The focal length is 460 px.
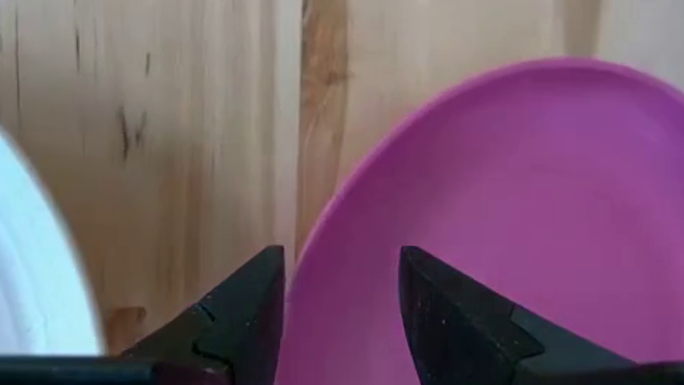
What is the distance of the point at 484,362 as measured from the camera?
0.225 ft

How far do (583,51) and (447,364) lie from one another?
0.485ft

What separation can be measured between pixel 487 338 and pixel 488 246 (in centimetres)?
9.7

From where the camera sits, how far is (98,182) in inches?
4.89

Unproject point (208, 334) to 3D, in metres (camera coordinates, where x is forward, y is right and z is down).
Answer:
(0.063, -0.019, 0.020)

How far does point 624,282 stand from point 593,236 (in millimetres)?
23

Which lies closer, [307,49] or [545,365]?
[545,365]

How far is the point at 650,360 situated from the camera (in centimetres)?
18.2

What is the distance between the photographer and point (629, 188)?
17.3 centimetres

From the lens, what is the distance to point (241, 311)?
7.1 centimetres

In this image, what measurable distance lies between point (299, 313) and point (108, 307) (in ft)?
0.179

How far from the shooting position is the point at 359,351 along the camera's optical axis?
0.477ft

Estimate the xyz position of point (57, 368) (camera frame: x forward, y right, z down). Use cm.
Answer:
(3.4, -2.2, 1.4)

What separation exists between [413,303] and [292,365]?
5.7 cm

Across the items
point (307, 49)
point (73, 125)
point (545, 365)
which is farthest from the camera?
point (307, 49)

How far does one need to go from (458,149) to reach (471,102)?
0.050ft

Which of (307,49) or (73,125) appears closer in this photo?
(73,125)

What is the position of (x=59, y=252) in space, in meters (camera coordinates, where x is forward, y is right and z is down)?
(0.096, -0.062, 0.013)

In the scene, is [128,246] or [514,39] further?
[514,39]

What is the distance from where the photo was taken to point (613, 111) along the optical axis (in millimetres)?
162

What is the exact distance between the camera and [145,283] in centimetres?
12.9

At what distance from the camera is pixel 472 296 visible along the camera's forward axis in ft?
0.262

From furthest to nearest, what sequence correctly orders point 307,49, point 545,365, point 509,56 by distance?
1. point 509,56
2. point 307,49
3. point 545,365
